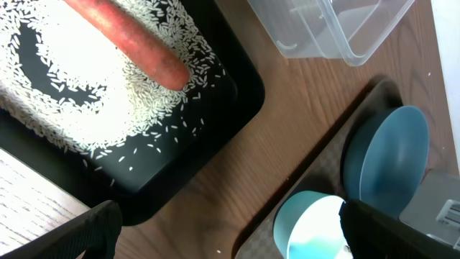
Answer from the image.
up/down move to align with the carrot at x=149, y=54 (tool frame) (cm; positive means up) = 4.4
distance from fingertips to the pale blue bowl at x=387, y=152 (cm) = 44.3
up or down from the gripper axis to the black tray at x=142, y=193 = down
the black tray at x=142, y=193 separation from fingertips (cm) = 16.5
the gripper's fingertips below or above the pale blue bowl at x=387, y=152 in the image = below
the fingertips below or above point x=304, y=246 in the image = above
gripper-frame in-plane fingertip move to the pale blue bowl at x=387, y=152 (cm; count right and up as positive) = 28.8, -15.4
